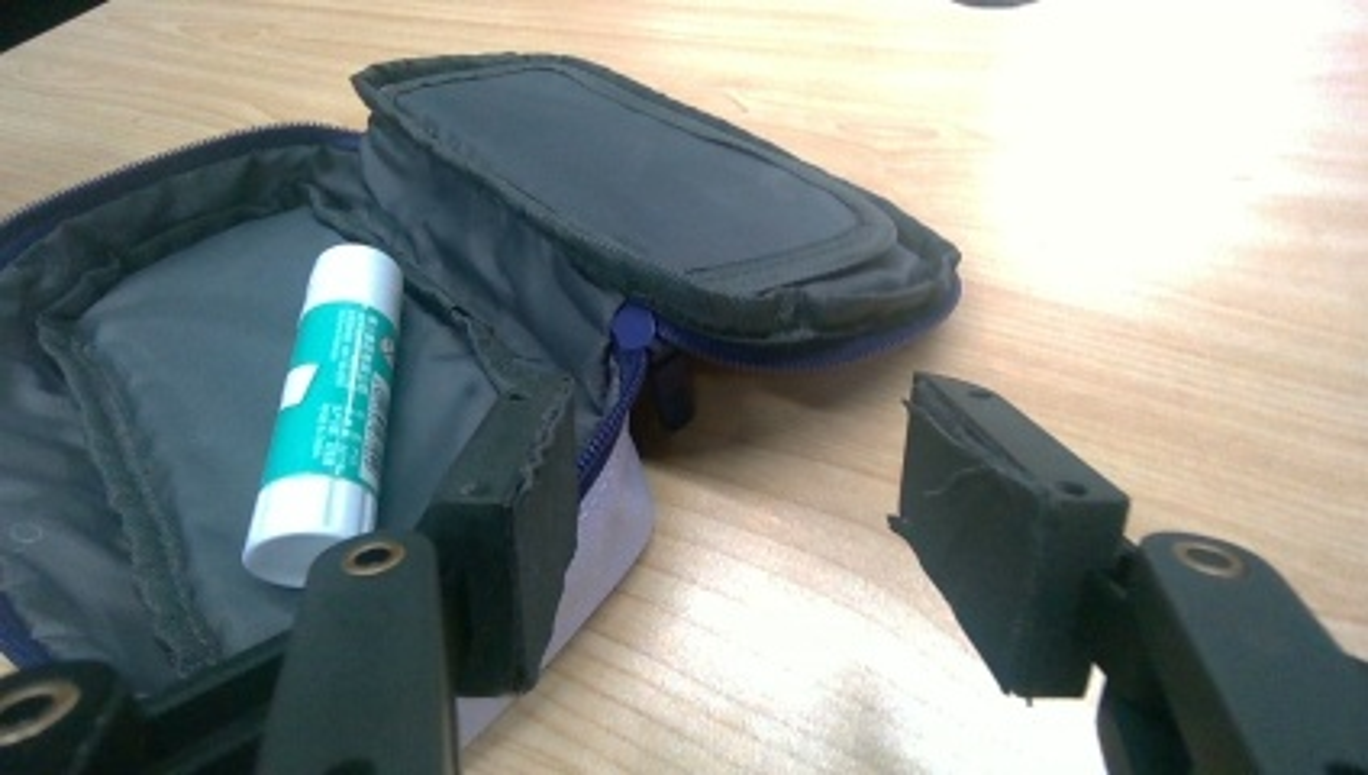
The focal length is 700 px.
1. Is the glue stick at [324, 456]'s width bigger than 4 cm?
no
